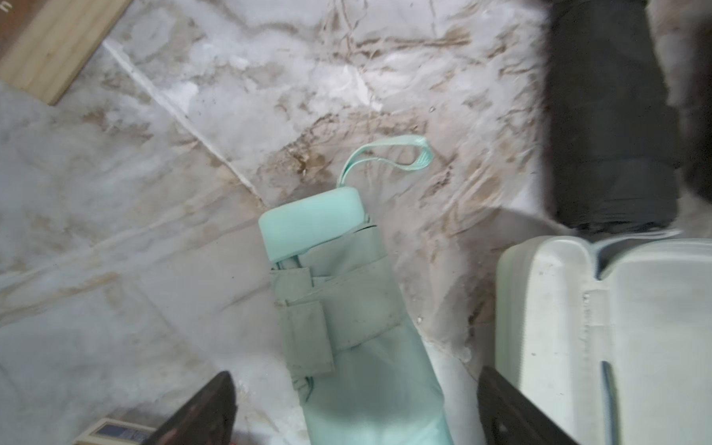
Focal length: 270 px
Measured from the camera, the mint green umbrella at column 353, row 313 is 11.8 cm away.
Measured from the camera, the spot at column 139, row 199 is 15.1 cm away.
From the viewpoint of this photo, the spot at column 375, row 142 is 17.0 cm away.
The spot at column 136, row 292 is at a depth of 14.6 cm.
